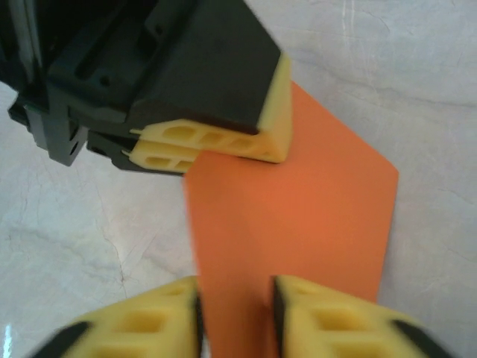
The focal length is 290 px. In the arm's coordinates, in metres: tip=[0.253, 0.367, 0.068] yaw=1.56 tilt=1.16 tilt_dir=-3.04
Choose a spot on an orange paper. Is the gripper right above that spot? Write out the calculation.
Orange paper: pixel (308, 216)
Going straight down, the gripper lands at: (241, 292)
Gap right in the image ≈ 0.026 m
Gap up in the image ≈ 0.036 m
Image right, in the arm's axes = (cos(yaw), sin(yaw)) = (cos(1.56), sin(1.56)) = (0.011, 1.000)
Image up, in the arm's axes = (-sin(yaw), cos(yaw)) = (-1.000, 0.011)
Move = gap right × image right + gap up × image up = 0.026 × (0.011, 1.000) + 0.036 × (-1.000, 0.011) = (-0.036, 0.026) m
Goal = tip + move = (0.253, 0.367) + (-0.036, 0.026) = (0.217, 0.393) m
Length of the move = √((-0.036)² + 0.026²) = 0.044 m
Lined up (within 0.02 m)? 0.044 ≥ 0.02, so no
